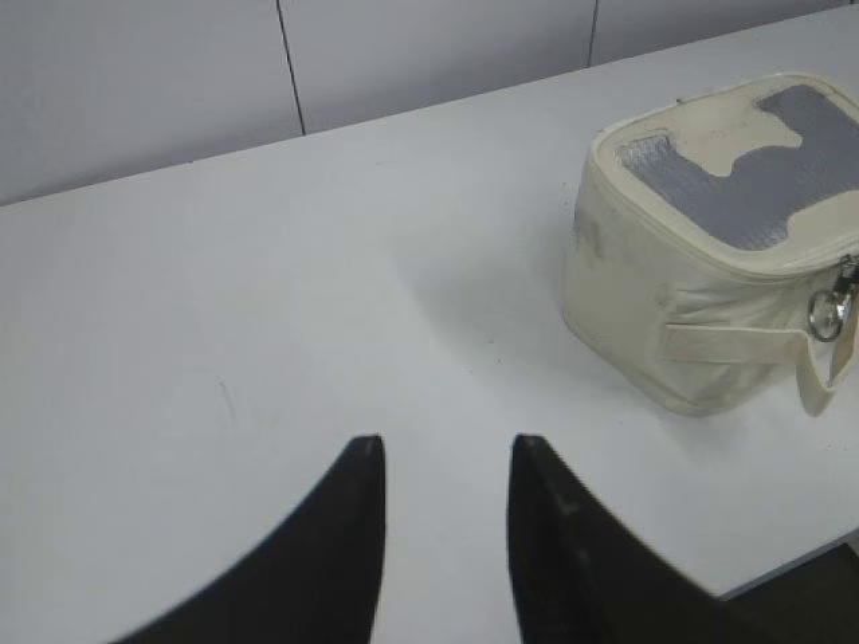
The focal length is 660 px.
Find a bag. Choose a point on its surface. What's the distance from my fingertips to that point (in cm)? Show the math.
Where the fingertips would meet: at (445, 480), depth ≈ 12.0 cm
Bag: at (714, 260), depth ≈ 33.6 cm
Forward = object depth - fingertip depth = 33.6 - 12.0 = 21.6 cm
Right of the fingertips ≈ 14.0 cm
Down from the fingertips ≈ -5.4 cm
Total distance = √(forward² + right² + down²) = √(21.6² + 14.0² + (-5.4)²) = 26.3 cm
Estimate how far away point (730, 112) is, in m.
0.413
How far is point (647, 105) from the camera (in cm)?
70.7
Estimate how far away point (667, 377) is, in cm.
40.4
